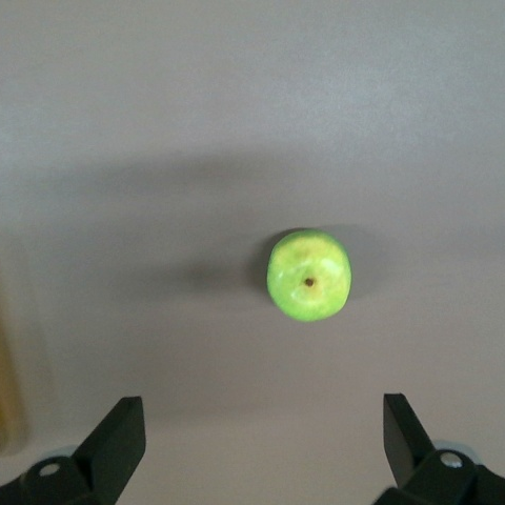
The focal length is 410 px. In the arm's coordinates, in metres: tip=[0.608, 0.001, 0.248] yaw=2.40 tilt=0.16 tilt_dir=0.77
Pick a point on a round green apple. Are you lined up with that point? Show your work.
Round green apple: pixel (307, 268)
Where the gripper would land: (277, 264)
Gap right in the image ≈ 0.025 m
Gap up in the image ≈ -0.003 m
Image right, in the arm's axes = (cos(yaw), sin(yaw)) = (cos(2.40), sin(2.40)) = (-0.737, 0.675)
Image up, in the arm's axes = (-sin(yaw), cos(yaw)) = (-0.675, -0.737)
Move = gap right × image right + gap up × image up = 0.025 × (-0.737, 0.675) + (-0.003) × (-0.675, -0.737) = (-0.016, 0.019) m
New position = tip + move = (0.608, 0.001) + (-0.016, 0.019) = (0.592, 0.020) m
Length of the move = √((-0.016)² + 0.019²) = 0.025 m
Lined up (within 0.02 m)? 0.025 ≥ 0.02, so no
